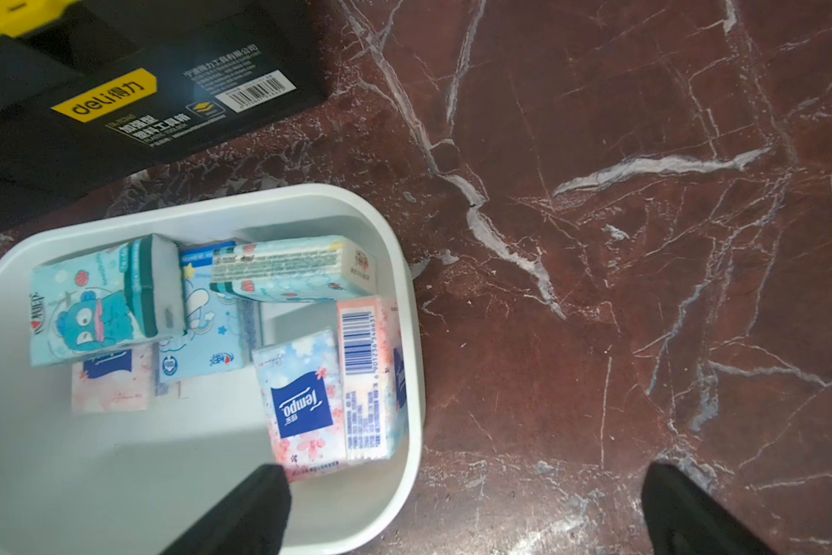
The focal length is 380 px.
From the camera's view, does the light blue cartoon pack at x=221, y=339 add to the count of things on the gripper's right side?
=> No
Moving the light blue cartoon pack the least distance sideways to touch a side border, which border, left or right, would it touch?
=> Left
